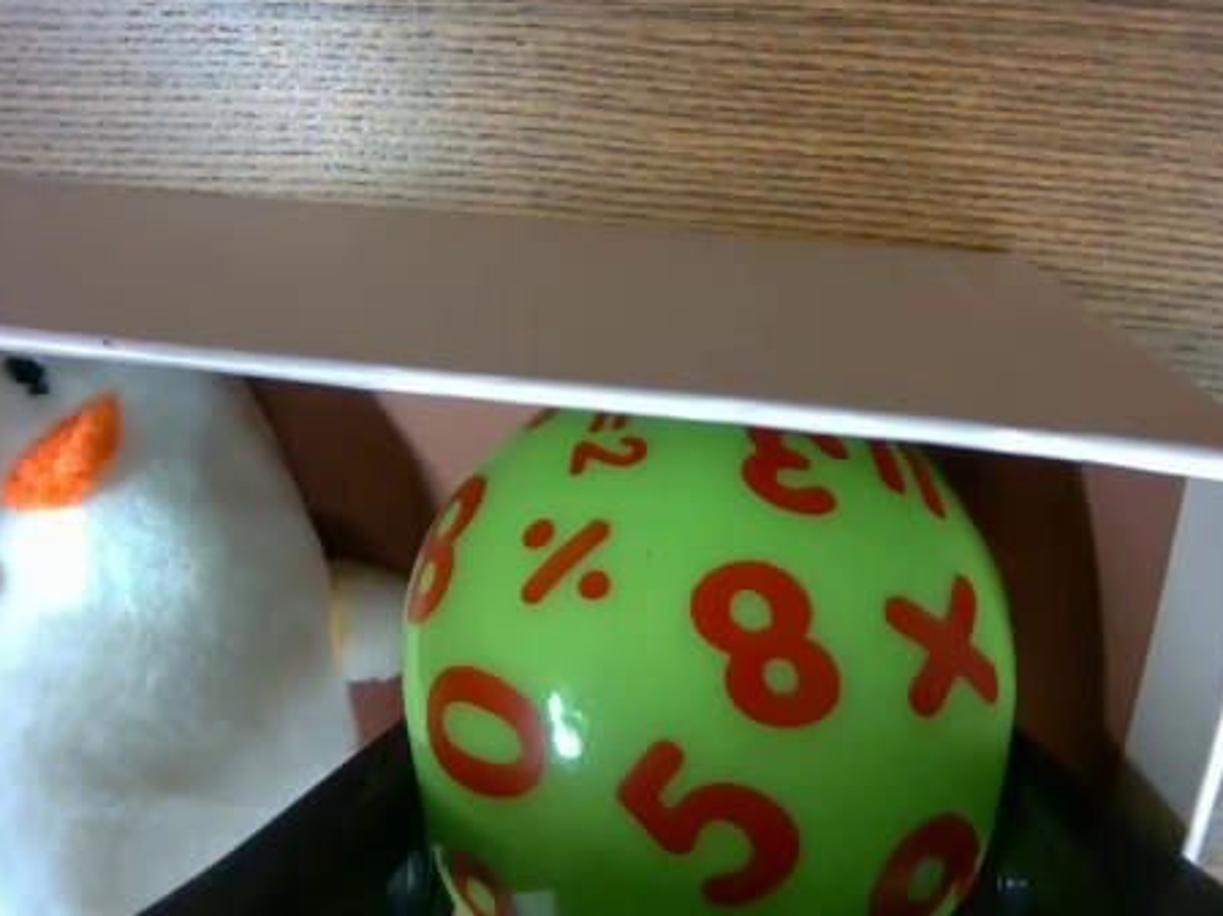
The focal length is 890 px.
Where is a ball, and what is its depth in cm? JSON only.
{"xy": [707, 659], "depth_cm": 6.9}
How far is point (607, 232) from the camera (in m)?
0.144
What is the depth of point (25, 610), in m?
0.126
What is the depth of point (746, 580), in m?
0.071
